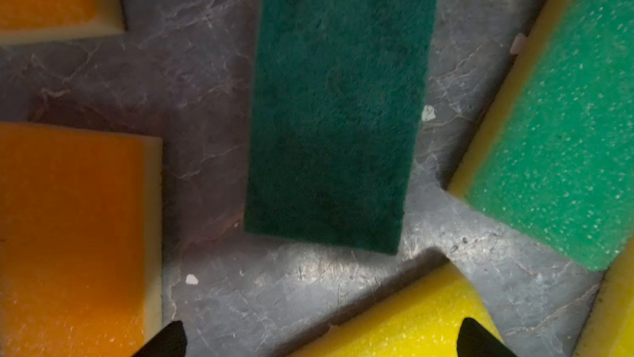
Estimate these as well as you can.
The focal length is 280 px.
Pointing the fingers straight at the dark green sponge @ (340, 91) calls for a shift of one centimetre right and seven centimetres up.
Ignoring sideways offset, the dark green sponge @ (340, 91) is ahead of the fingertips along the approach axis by five centimetres.
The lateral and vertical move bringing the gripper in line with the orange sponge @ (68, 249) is eleven centimetres left and one centimetre up.
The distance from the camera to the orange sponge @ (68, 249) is twelve centimetres.
